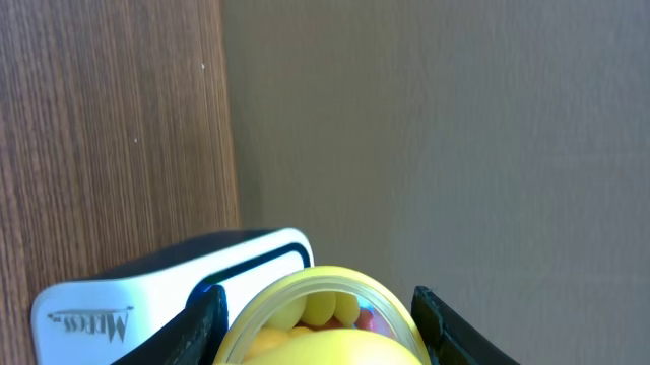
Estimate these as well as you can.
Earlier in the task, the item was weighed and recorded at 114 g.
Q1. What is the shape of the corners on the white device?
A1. Rounded

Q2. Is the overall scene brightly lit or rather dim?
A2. Rather dim

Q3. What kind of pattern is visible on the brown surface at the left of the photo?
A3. Wood grain

Q4. How far does the white barcode scanner seen at (142, 298) lie from the point of view of this shot?
A4. 132mm

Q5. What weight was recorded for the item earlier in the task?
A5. 114 g

